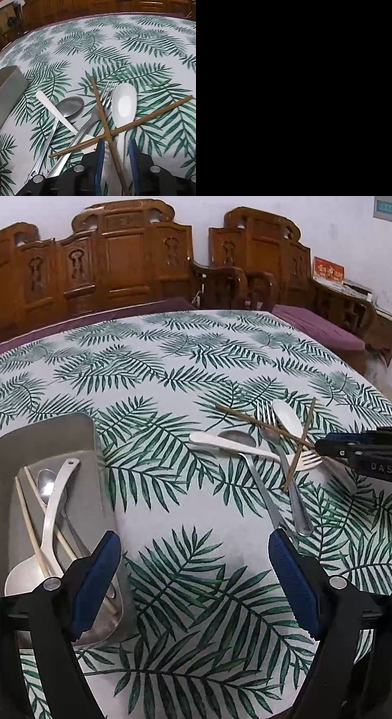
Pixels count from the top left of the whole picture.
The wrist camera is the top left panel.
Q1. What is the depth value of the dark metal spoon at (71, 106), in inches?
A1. 8.0 inches

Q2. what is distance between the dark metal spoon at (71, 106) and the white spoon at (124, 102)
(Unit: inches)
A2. 3.2 inches

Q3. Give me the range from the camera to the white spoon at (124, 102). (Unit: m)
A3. 0.166 metres

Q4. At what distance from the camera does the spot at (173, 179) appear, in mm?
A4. 58 millimetres

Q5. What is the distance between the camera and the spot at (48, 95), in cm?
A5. 24.0 centimetres

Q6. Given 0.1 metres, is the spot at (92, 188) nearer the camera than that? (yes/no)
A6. Yes

